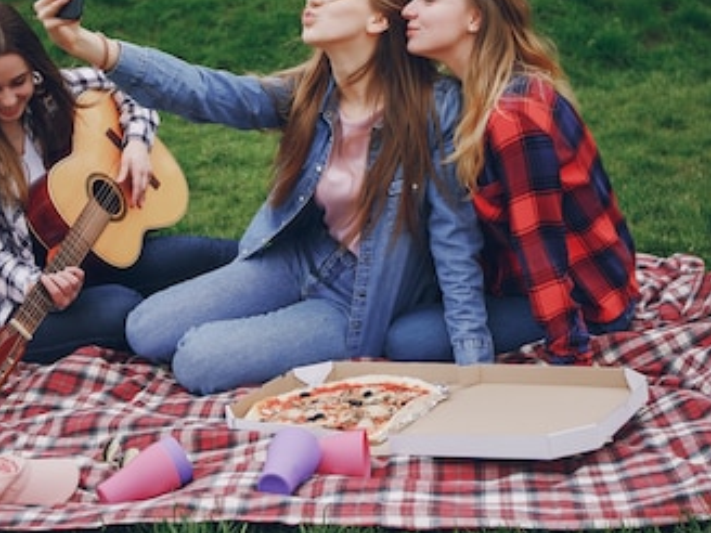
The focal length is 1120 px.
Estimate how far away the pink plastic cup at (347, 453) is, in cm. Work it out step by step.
Edges: (318, 454), (371, 454)
Actual size ~ 13.5 cm
Size in the image = 371 - 318 = 53 px
Distance from the camera = focal length * actual size / size in the image = 1120 * 13.5 / 53 = 285.3 cm
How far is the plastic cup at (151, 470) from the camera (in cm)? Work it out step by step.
Edges: (101, 503), (185, 451)
Actual size ~ 25.3 cm
Size in the image = sqrt((185 - 101)**2 + (503 - 451)**2) = 99 px
Distance from the camera = focal length * actual size / size in the image = 1120 * 25.3 / 99 = 286.2 cm
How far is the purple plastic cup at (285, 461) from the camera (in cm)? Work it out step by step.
Edges: (289, 427), (289, 495)
Actual size ~ 17.1 cm
Size in the image = 495 - 427 = 68 px
Distance from the camera = focal length * actual size / size in the image = 1120 * 17.1 / 68 = 281.6 cm
